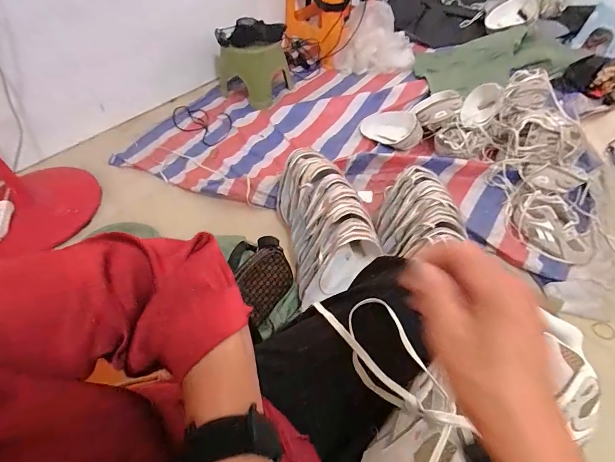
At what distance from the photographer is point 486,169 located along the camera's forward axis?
116.7 centimetres

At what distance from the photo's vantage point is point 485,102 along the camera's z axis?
1300 mm

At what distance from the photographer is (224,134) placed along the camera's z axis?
1461 millimetres

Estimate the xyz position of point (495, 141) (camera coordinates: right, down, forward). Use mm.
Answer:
(712, -341, 1260)

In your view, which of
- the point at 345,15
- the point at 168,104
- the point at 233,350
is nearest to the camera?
the point at 233,350

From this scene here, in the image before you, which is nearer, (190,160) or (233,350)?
(233,350)

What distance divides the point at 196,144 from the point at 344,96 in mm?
689

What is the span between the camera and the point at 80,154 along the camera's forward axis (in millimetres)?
1486

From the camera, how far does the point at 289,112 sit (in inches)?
59.40

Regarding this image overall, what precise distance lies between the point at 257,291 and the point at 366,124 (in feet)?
2.880

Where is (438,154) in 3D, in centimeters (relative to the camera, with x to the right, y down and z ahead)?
(48.1, -27.9, 122.0)

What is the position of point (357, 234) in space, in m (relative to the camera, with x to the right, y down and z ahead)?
(0.130, 0.008, 0.861)

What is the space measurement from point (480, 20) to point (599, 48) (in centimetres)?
63.7

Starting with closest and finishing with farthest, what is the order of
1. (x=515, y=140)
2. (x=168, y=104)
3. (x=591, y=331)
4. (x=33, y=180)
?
(x=591, y=331)
(x=515, y=140)
(x=33, y=180)
(x=168, y=104)

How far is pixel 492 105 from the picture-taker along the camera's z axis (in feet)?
4.246

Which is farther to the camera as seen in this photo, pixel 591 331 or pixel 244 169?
pixel 244 169

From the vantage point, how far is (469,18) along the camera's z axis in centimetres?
205.3

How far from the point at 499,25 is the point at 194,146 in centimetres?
177.4

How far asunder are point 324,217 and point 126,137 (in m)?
1.157

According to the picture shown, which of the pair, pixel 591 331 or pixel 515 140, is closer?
pixel 591 331

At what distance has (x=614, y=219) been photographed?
42.10 inches

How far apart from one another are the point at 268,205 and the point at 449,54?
1252 millimetres

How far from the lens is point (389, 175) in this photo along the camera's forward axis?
3.974ft
